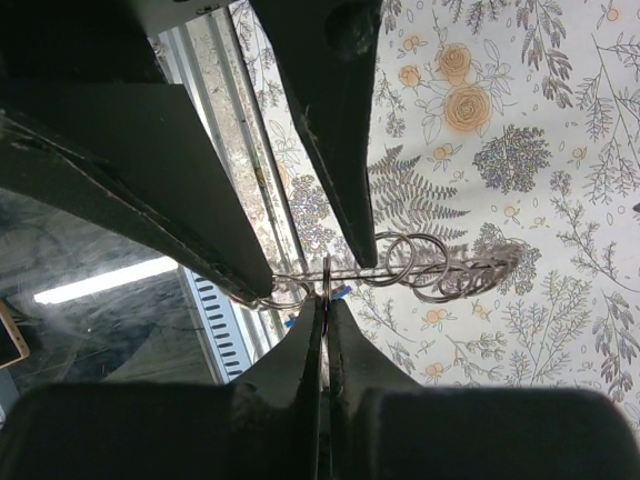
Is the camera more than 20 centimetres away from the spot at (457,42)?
yes
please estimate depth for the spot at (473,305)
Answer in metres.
0.409
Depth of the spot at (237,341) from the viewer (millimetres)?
475
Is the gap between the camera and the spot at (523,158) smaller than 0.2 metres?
no
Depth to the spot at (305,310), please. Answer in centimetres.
12.6
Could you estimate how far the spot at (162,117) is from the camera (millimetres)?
104
